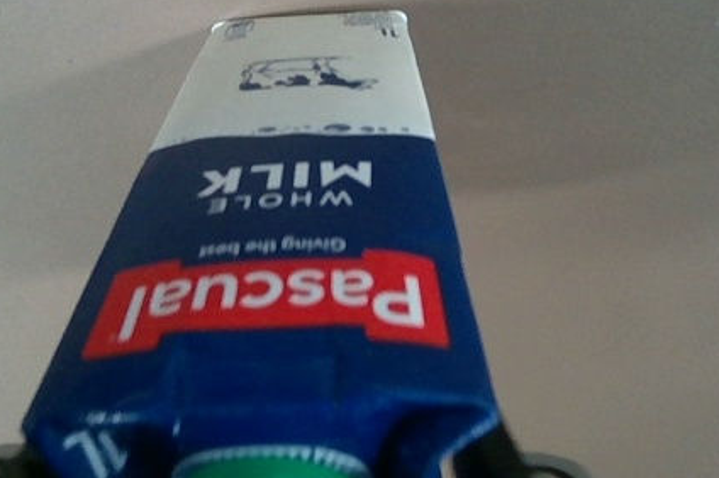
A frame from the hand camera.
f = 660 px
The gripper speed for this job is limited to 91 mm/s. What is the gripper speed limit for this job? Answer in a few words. 91 mm/s
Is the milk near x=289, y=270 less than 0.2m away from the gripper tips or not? Yep.
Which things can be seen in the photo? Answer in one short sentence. A blue and white Pascual whole milk carton with a green cap is in front of a plain beige surface, with dark gripper parts at the bottom corners.
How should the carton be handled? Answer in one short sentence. Grip it gently but firmly by its sides so it isn't crushed, and keep it upright if it has been opened.
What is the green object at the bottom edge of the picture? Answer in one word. Cap
